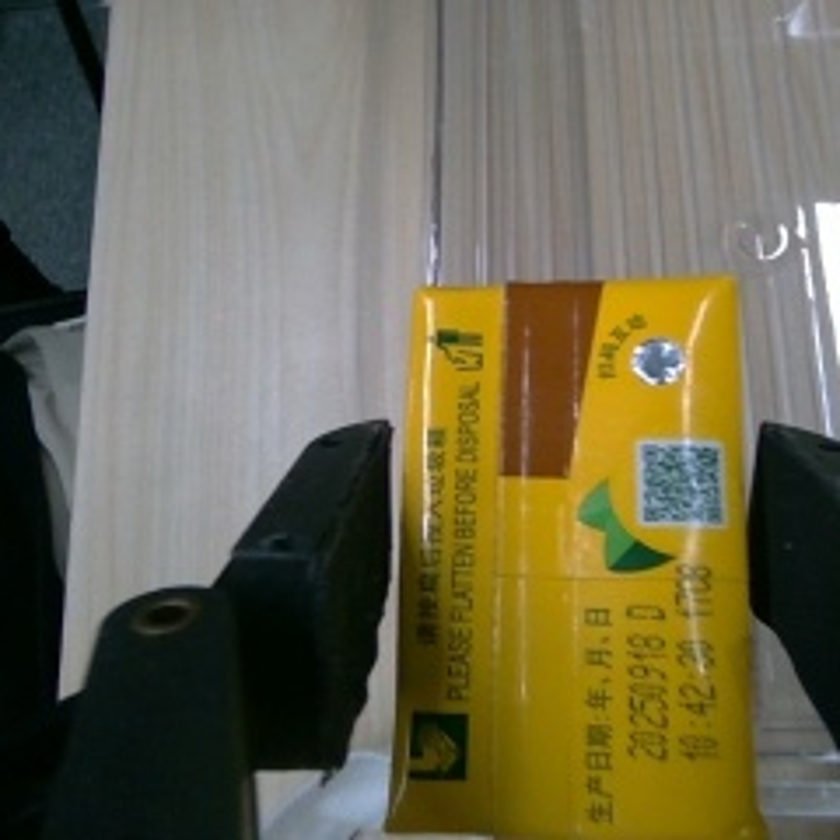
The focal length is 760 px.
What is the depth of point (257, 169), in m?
0.234
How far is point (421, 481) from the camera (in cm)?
8.7
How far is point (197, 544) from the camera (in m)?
0.206
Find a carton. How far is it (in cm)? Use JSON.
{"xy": [568, 526], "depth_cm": 8.6}
